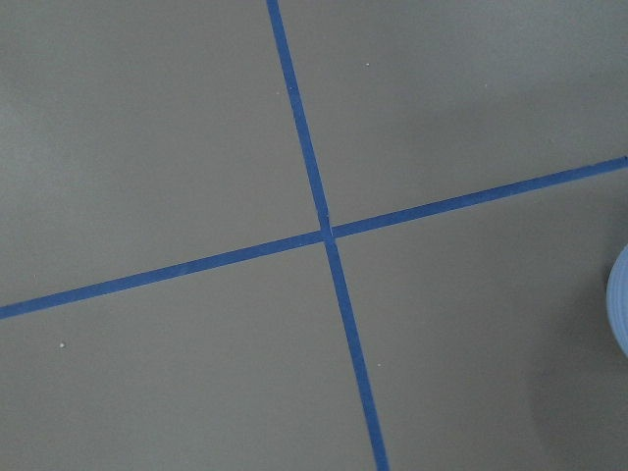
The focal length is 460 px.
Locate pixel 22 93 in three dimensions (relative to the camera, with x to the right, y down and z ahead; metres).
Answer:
(-0.253, -0.125, 0.393)

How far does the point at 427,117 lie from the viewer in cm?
39.1

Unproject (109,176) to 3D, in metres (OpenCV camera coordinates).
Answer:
(-0.173, -0.052, 0.384)

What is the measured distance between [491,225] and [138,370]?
0.311 meters

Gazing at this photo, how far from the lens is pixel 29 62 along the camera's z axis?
15.61 inches

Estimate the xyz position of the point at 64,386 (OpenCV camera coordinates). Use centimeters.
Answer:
(-20.0, 11.8, 36.4)

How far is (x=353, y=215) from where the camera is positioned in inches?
15.01

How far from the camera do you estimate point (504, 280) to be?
375 mm

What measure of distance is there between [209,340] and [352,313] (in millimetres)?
118

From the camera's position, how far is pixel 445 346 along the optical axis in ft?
1.210

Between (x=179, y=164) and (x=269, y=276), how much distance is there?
122 millimetres

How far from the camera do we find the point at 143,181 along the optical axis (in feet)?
1.259

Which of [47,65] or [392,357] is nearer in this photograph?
[392,357]

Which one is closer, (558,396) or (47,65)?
(558,396)

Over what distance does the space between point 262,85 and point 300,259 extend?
0.154 meters

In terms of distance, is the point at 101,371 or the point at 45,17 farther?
the point at 45,17

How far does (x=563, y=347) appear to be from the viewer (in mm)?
369

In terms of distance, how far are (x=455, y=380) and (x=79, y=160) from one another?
0.360 m

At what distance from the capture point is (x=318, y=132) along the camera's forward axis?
0.390m

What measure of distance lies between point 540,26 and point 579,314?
0.251 meters

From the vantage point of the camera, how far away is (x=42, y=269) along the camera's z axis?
0.375 meters
